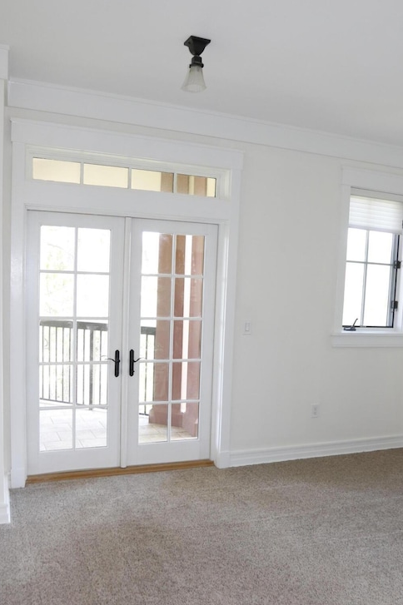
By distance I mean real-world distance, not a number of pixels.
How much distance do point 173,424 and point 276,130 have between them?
2.54 m

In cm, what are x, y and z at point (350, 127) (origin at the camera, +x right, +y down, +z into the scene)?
(121, -141, 450)

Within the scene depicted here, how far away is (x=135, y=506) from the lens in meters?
3.61

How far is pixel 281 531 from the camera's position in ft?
10.9

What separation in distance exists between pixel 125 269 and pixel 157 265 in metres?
0.26

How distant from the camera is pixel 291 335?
4.71 metres

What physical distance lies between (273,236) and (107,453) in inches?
86.9

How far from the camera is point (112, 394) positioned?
4.29m

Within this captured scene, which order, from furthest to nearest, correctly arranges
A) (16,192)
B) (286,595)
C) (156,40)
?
1. (16,192)
2. (156,40)
3. (286,595)

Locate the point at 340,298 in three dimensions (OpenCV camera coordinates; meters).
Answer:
(1.24, -0.03, 4.88)

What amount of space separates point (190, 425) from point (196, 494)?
2.56 feet

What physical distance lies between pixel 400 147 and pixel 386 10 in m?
2.54

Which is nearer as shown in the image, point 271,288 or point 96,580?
point 96,580

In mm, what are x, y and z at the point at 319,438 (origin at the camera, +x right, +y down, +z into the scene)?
(1067, 1238, 4881)

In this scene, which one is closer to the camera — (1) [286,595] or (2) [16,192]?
(1) [286,595]

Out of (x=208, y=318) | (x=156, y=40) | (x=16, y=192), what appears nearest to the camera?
(x=156, y=40)

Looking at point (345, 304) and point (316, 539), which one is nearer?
point (316, 539)

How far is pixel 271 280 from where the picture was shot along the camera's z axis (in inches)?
182

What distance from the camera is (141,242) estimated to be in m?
4.30

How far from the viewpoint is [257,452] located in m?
4.61

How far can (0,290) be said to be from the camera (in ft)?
10.9

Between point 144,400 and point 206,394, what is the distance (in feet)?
1.76

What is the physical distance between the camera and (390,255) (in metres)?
5.25
